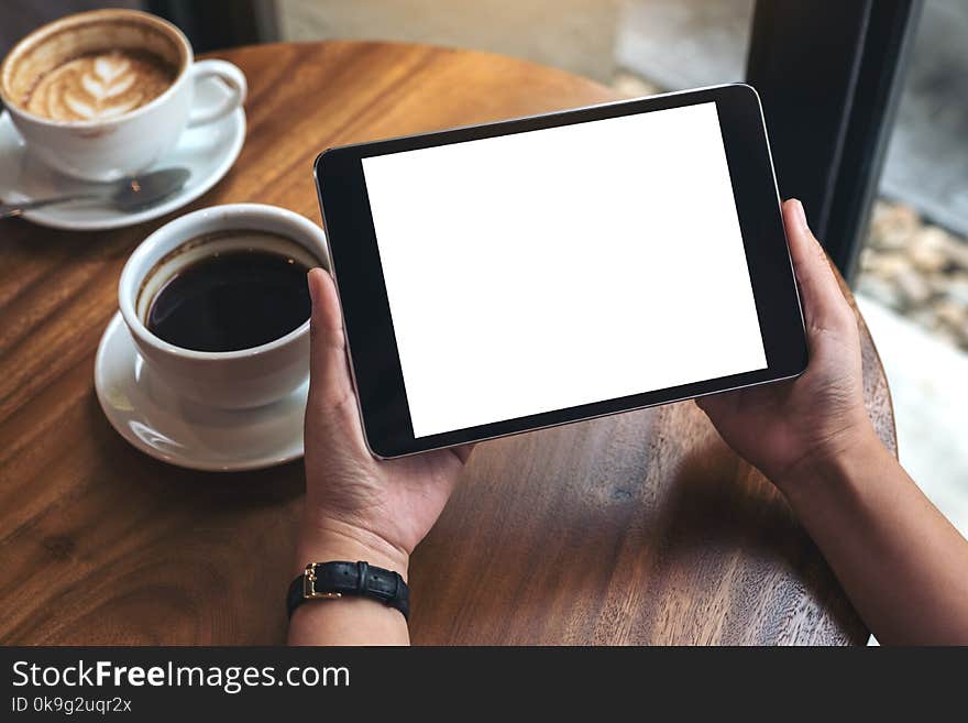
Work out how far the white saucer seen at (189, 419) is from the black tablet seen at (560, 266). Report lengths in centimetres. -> Estimated: 20.6cm.
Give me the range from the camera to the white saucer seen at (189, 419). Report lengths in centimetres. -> About 75.8cm.
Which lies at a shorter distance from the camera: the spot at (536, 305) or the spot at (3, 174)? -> The spot at (536, 305), I think.
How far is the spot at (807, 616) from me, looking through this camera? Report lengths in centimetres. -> It's about 70.1cm away.
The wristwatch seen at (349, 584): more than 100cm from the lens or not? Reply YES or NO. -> NO
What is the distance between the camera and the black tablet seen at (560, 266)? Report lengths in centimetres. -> It's 69.2cm away.
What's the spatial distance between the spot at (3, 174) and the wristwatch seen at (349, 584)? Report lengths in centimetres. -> Estimated: 37.4cm.
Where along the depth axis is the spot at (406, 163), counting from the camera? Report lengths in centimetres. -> 68.1cm or so.
